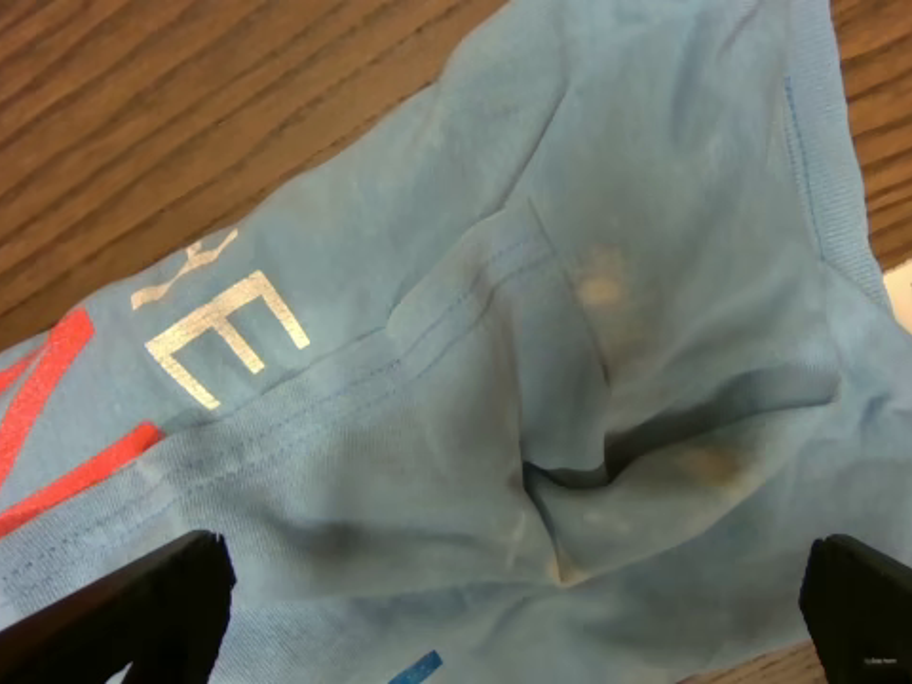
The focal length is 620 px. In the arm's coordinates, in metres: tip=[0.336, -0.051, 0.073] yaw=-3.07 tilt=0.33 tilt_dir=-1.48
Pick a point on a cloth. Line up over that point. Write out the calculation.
Cloth: pixel (519, 388)
Spot straight below the gripper: (519, 453)
Error right in the picture ≈ 0.000 m
Error up in the picture ≈ 0.016 m
Picture right, in the arm's axes = (cos(yaw), sin(yaw)) = (cos(-3.07), sin(-3.07)) = (-0.997, -0.072)
Picture up, in the arm's axes = (-sin(yaw), cos(yaw)) = (0.072, -0.997)
Move = error right × picture right + error up × picture up = 0.000 × (-0.997, -0.072) + 0.016 × (0.072, -0.997) = (0.001, -0.016) m
New position = tip + move = (0.336, -0.051) + (0.001, -0.016) = (0.337, -0.067) m
Distance to move = √(0.001² + (-0.016)²) = 0.016 m
Lined up before moving (within 0.02 m)? 0.016 < 0.02, so yes
